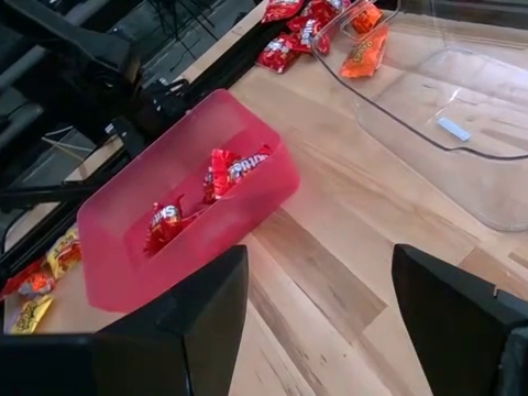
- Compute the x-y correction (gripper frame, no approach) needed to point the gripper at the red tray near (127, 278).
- left 173 millimeters, down 141 millimeters
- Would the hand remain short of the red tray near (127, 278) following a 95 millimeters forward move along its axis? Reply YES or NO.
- YES
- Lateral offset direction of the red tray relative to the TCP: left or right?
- left
